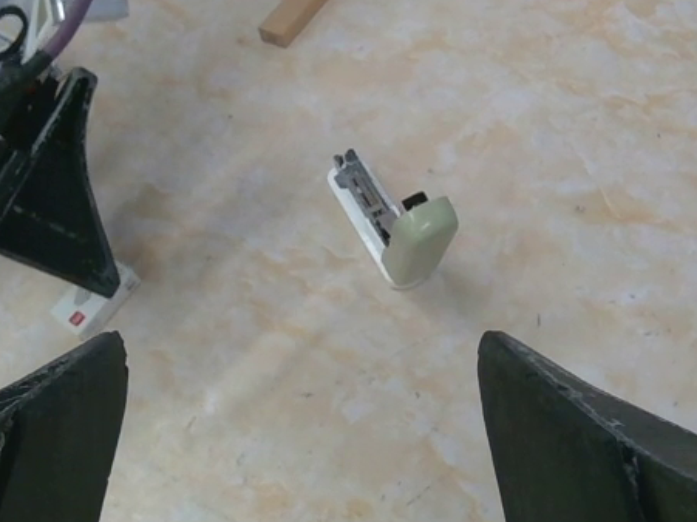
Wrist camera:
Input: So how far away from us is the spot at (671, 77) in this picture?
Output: Approximately 48.0 centimetres.
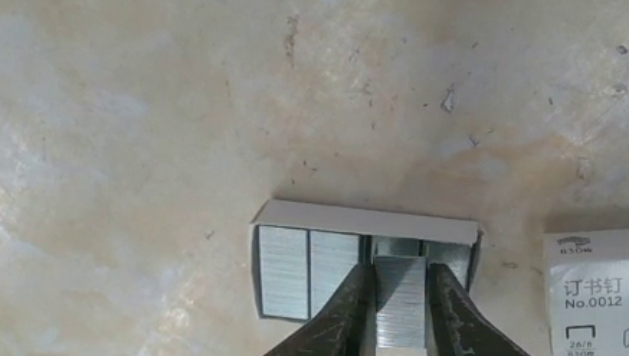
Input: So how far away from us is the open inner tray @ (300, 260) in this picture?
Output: Approximately 15.6 centimetres.
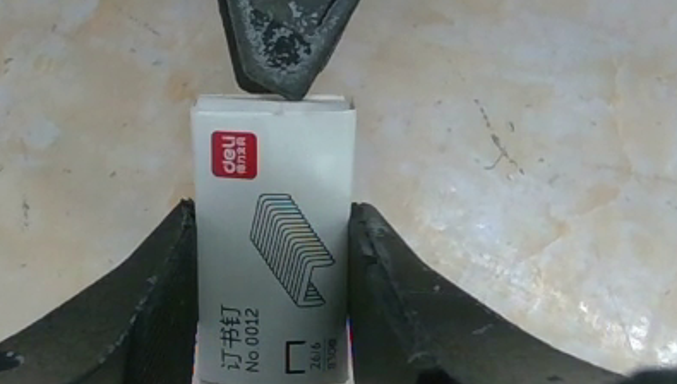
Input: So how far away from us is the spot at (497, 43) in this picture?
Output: Approximately 28.7 centimetres.
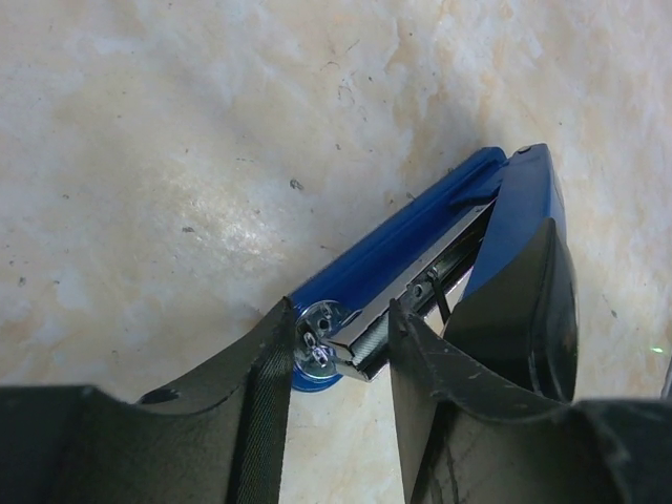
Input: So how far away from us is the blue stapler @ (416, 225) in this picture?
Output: Approximately 19.2 centimetres.
